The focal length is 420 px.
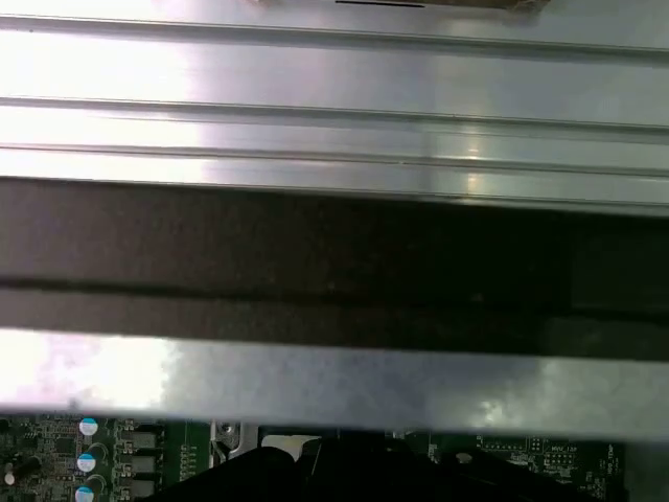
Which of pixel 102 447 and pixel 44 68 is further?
pixel 44 68

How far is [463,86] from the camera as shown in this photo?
0.21m

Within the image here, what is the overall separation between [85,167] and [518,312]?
0.21 meters

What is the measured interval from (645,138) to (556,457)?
0.552 ft

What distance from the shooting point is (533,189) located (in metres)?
0.22

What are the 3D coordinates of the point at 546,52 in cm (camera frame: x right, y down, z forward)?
(11.0, -10.4, 21.0)

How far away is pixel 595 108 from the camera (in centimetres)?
21.2

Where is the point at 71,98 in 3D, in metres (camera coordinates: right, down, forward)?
(-0.131, -0.078, 0.206)

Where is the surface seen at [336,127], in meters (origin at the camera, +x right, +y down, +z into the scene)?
(0.002, -0.065, 0.212)

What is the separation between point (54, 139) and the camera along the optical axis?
20.9cm

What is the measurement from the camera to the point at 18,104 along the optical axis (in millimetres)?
206

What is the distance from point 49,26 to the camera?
8.00 inches

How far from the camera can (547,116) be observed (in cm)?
21.2

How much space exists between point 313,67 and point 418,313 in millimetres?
159

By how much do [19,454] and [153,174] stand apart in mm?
139

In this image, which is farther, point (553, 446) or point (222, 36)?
point (222, 36)

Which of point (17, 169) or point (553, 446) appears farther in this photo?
point (17, 169)

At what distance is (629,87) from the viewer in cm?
21.2

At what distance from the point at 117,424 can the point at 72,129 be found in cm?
14.6

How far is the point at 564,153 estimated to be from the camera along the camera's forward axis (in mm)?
216

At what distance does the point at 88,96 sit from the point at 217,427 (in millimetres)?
172
